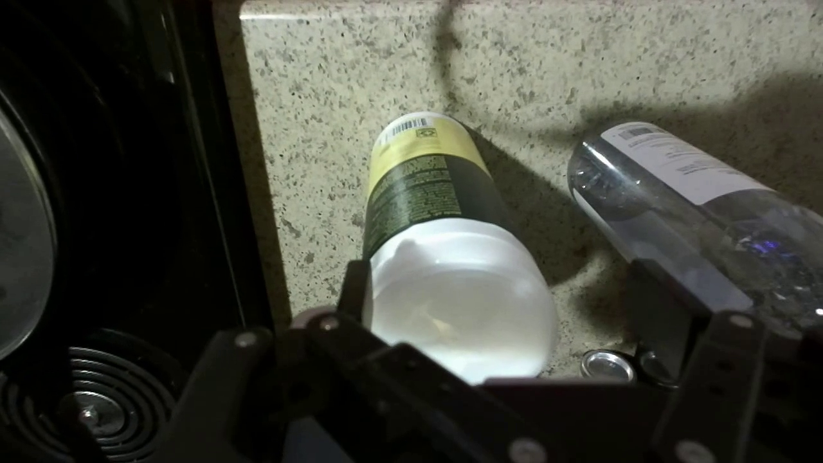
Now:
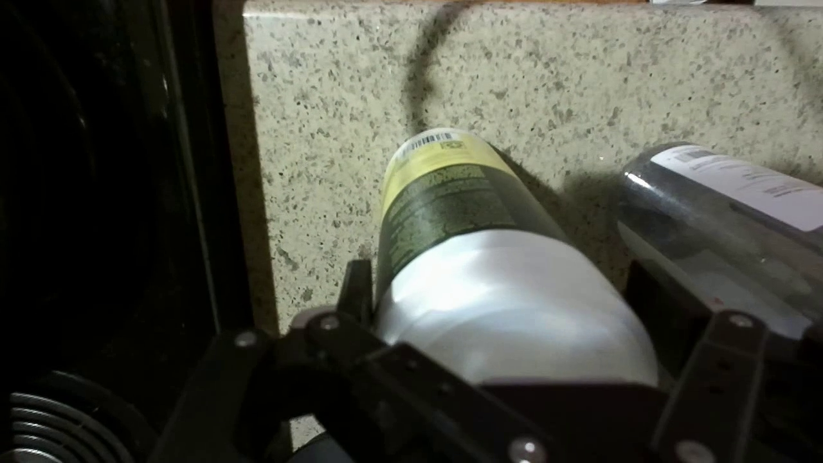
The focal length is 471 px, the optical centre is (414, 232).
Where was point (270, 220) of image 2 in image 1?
[274, 195]
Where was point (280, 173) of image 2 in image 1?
[280, 155]
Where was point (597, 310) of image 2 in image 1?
[511, 277]
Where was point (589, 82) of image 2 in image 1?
[549, 67]
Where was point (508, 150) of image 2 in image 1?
[479, 129]
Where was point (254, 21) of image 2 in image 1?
[250, 23]
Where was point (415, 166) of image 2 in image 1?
[393, 154]
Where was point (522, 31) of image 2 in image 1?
[487, 23]
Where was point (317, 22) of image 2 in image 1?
[306, 21]
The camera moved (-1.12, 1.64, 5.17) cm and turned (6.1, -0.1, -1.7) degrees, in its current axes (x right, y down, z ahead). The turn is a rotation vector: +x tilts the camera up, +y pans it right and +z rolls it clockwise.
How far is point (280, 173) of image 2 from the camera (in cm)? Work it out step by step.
In image 1: (280, 155)
Lens distortion: small
Corrected for the turn = (280, 155) rotated by (-6.1, 0.1, 1.7) degrees = (284, 202)
Parallax in y = 202 − 173 = 29 px
Pixels from centre = 202 − 232 = -30 px
Depth = (focal length × move down − pixels from centre × move ahead) ÷ parallax = (471 × 1.64 − (-30) × 5.17) ÷ 29 = (772.44 − (-155.1)) ÷ 29 = 927.54 ÷ 29 = 32.0 cm
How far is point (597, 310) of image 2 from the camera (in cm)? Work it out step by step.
In image 1: (511, 277)
Lens distortion: small
Corrected for the turn = (511, 277) rotated by (-6.1, 0.1, 1.7) degrees = (511, 331)
Parallax in x = 511 − 597 = -86 px
Pixels from centre = 511 − 414 = 97 px
Depth = (focal length × move right − pixels from centre × move ahead) ÷ parallax = (471 × (-1.12) − 97 × 5.17) ÷ (-86) = (-527.52 − 501.49) ÷ (-86) = -1029.01 ÷ (-86) = 12.0 cm
